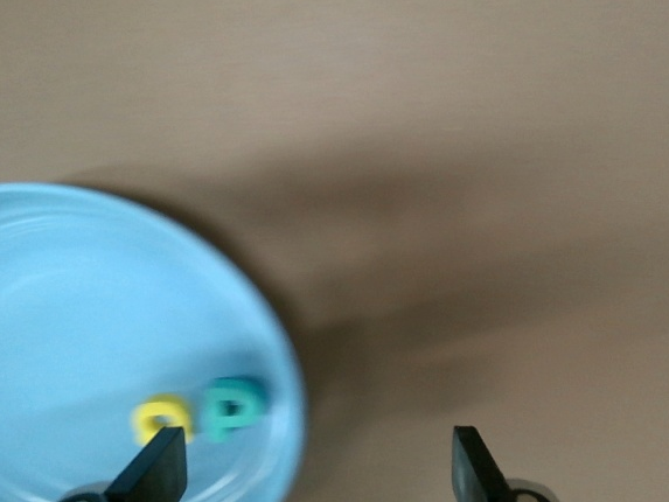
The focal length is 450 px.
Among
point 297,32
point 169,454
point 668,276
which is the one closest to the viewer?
point 169,454

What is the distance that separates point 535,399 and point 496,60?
0.519 feet

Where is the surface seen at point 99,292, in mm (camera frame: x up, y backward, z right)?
(-18, -199, -102)

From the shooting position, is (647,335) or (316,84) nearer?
(316,84)

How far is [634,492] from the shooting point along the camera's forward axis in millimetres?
232

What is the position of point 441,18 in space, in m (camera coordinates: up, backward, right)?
(0.089, -0.174, 0.041)

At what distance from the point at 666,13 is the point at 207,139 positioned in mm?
186

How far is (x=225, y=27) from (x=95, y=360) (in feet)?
0.508

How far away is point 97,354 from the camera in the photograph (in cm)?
20.7

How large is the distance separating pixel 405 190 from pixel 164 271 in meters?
0.108

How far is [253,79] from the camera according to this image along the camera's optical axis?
181 mm

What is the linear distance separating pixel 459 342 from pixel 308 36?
147 millimetres

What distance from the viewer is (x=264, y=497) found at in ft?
0.676

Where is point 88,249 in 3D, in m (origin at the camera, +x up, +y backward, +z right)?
(0.001, -0.192, -0.103)

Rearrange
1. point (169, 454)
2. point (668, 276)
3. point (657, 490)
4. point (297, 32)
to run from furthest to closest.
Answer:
point (657, 490) > point (668, 276) > point (297, 32) > point (169, 454)

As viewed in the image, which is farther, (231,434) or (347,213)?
(231,434)

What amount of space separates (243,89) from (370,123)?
0.171ft

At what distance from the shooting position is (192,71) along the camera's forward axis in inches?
7.09

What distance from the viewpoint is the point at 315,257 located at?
199 millimetres

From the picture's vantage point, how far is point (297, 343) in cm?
20.9

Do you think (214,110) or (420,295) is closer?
(214,110)

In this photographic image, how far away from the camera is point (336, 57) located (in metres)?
0.178

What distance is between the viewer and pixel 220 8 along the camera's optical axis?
174 millimetres
